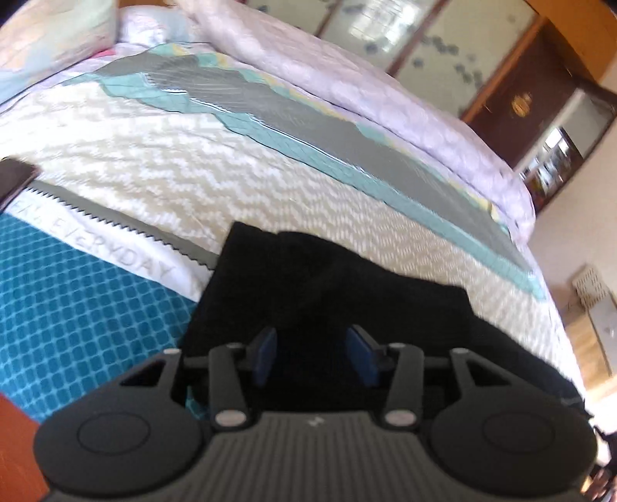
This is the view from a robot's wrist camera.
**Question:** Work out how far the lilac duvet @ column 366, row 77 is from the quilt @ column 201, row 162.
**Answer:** I'd say 0.904 m.

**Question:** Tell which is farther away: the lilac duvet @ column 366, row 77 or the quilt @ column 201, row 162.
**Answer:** The lilac duvet is farther.

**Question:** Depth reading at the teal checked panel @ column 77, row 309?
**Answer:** It's 0.153 m away.

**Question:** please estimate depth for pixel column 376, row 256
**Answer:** The depth is 0.373 m.

